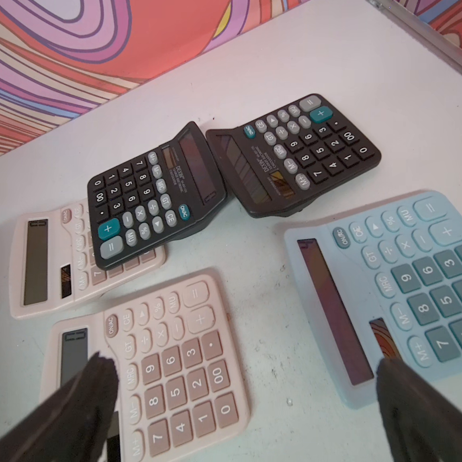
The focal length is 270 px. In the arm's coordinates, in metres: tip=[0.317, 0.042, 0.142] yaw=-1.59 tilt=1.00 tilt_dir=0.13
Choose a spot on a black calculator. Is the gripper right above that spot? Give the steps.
Black calculator: at (149, 197)
Going straight down, the gripper lands at: (293, 381)
Error right in the picture: about -0.140 m
Error up in the picture: about 0.162 m
Picture right, in the arm's axes = (cos(yaw), sin(yaw)) = (cos(-1.59), sin(-1.59)) = (-0.019, -1.000)
Picture up, in the arm's axes = (-sin(yaw), cos(yaw)) = (1.000, -0.019)
Move = error right * picture right + error up * picture up = -0.140 * (-0.019, -1.000) + 0.162 * (1.000, -0.019) = (0.165, 0.137) m
Goal = tip + move = (0.317, 0.042) + (0.165, 0.137) = (0.482, 0.179) m
Length of the move = sqrt(0.165^2 + 0.137^2) = 0.214 m
Lined up (within 0.02 m)? 0.214 >= 0.02, so no
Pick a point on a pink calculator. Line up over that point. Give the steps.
Pink calculator: at (53, 256)
Going straight down, the gripper lands at: (293, 381)
Error right in the picture: about -0.251 m
Error up in the picture: about 0.111 m
Picture right, in the arm's axes = (cos(yaw), sin(yaw)) = (cos(-1.59), sin(-1.59)) = (-0.019, -1.000)
Picture up, in the arm's axes = (-sin(yaw), cos(yaw)) = (1.000, -0.019)
Move = error right * picture right + error up * picture up = -0.251 * (-0.019, -1.000) + 0.111 * (1.000, -0.019) = (0.116, 0.249) m
Goal = tip + move = (0.317, 0.042) + (0.116, 0.249) = (0.433, 0.291) m
Length of the move = sqrt(0.116^2 + 0.249^2) = 0.275 m
Already lined up (within 0.02 m)? 0.275 >= 0.02, so no
